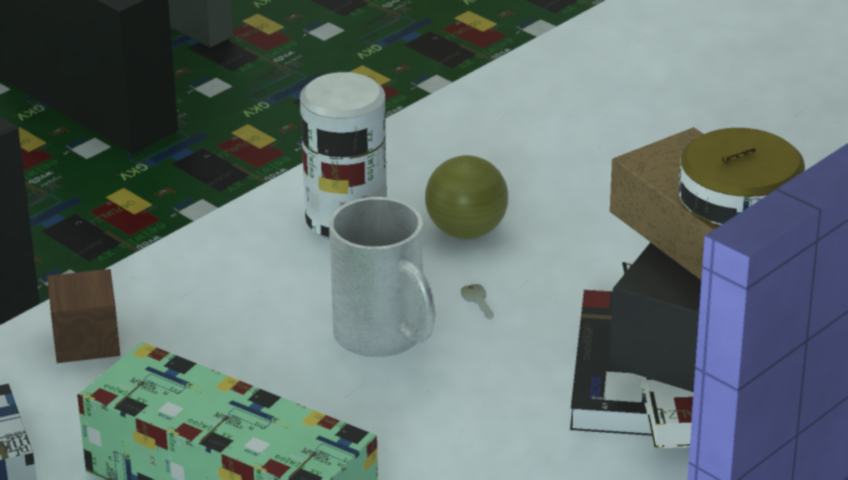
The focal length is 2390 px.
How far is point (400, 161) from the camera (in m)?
2.002
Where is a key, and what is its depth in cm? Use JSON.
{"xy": [477, 297], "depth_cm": 183.5}
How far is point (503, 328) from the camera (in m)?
1.807
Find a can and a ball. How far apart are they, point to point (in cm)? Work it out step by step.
Can: pixel (341, 144), depth ≈ 184.8 cm
Ball: pixel (466, 197), depth ≈ 186.2 cm
Gap across the image ≈ 10.5 cm
Depth gap = 186.2 − 184.8 = 1.4 cm
Total distance = √(gap across the image² + depth gap²) = √(10.5² + 1.4²) = 10.6 cm
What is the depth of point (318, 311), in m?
1.827
